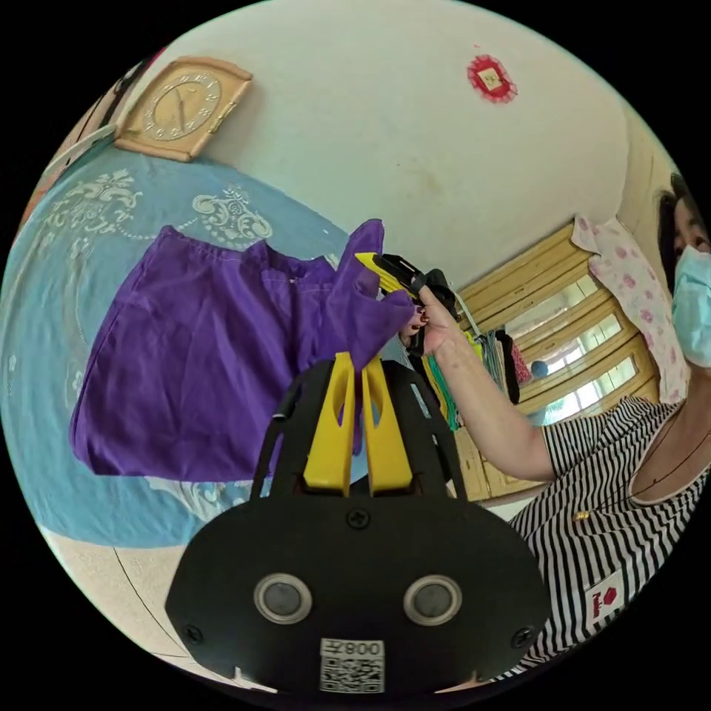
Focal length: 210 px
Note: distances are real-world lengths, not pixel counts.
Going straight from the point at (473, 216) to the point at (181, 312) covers 179 centimetres.
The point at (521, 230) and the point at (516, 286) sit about 57 centimetres from each other.
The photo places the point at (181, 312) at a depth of 29 centimetres.
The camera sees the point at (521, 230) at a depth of 135 centimetres.
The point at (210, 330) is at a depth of 32 centimetres.
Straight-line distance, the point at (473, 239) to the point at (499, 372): 117 centimetres.
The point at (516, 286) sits 167 centimetres from the camera.
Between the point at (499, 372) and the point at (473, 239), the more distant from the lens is the point at (473, 239).
